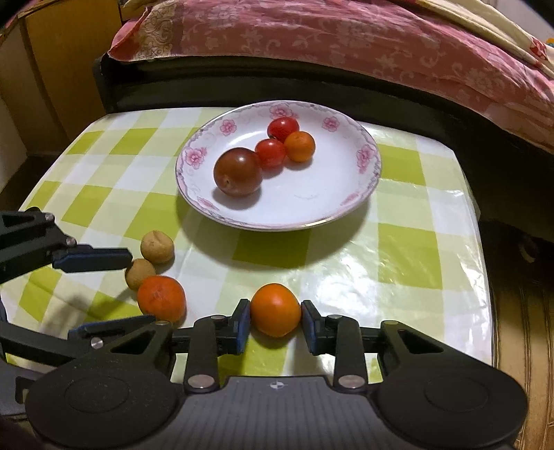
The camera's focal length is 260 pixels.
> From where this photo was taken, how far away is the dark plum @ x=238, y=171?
About 0.194 m from the camera.
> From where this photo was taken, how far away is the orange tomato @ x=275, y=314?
About 0.136 m from the camera.
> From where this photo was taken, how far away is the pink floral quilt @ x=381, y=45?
About 0.209 m from the camera.
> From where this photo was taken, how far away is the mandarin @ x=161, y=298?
About 0.152 m from the camera.
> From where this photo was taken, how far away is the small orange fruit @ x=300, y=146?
About 0.225 m from the camera.
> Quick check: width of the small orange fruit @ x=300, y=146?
0.029 m or so.
